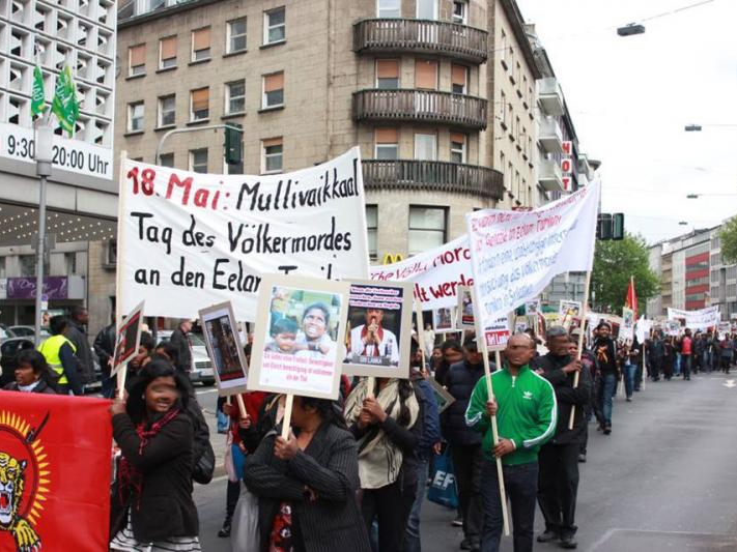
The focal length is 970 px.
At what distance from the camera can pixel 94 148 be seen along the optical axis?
19780 millimetres

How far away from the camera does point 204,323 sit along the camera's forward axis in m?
6.19

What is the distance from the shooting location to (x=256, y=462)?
15.2 ft

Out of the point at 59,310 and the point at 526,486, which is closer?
the point at 526,486

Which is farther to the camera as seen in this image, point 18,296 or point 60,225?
point 18,296

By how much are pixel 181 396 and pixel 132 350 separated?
634 mm

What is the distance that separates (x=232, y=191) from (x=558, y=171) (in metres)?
56.5

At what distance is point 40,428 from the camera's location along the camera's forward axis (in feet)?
18.2

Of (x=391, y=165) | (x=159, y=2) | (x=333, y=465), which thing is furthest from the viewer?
(x=159, y=2)

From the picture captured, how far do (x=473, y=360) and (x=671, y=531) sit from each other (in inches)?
90.1

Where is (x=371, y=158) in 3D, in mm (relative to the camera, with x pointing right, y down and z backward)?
(117, -4412, -36564)

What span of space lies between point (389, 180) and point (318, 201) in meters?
29.3

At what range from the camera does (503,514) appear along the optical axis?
6.59m

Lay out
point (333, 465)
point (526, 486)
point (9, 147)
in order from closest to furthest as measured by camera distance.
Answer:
point (333, 465), point (526, 486), point (9, 147)

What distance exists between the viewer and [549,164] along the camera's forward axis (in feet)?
196

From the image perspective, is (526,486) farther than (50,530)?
Yes

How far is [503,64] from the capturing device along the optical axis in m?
40.8

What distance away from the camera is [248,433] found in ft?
20.9

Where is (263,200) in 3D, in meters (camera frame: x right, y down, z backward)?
(-0.78, -0.57, -7.27)

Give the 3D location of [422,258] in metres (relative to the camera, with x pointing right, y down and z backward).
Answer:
(0.65, -0.21, -11.65)

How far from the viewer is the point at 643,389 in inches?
1157

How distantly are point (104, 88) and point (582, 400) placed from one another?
17.3 metres

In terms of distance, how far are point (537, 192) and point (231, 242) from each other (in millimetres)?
50908
